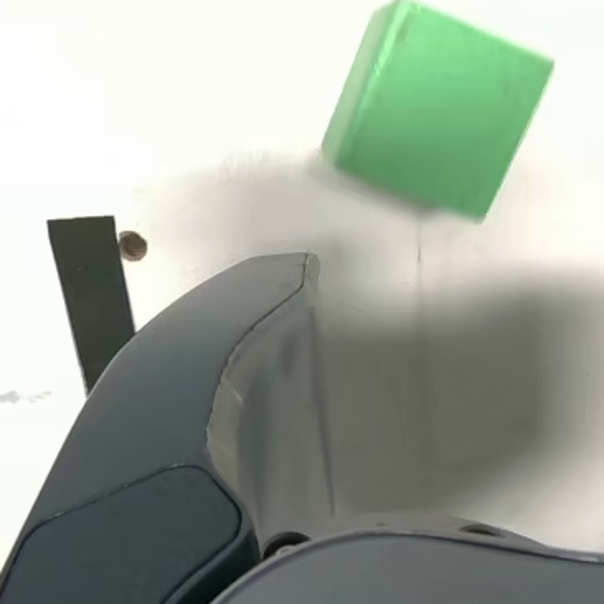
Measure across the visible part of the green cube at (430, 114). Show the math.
Real size ~ 4.1 cm
Edges: (395, 198), (469, 25)
Apparent size = sqrt((469 - 395)**2 + (198 - 25)**2) = 188 px
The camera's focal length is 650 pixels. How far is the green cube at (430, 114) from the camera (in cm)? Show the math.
Distance from the camera = focal length * real size / apparent size = 650 * 4.1 / 188 = 14.2 cm
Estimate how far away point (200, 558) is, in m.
0.064
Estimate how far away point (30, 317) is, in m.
0.201
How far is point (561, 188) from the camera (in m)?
0.196
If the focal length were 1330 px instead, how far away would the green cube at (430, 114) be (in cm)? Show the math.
Distance from the camera = focal length * real size / apparent size = 1330 * 4.1 / 188 = 29.0 cm
